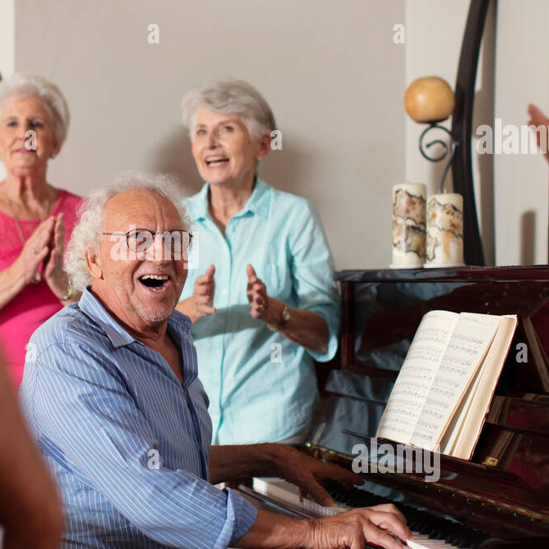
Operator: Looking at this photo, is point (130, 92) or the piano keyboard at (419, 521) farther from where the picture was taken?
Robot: Point (130, 92) is the more distant one.
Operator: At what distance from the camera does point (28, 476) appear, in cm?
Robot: Depth: 121.9 centimeters.
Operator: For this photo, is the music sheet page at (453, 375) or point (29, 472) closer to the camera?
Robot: Point (29, 472) is in front.
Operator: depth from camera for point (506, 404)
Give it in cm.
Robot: It's 234.5 centimeters away.
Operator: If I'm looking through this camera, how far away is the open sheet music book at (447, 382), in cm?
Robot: 239.9 centimeters from the camera.
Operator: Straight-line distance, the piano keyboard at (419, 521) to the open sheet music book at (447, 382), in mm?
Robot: Roughly 303 millimeters in a straight line.
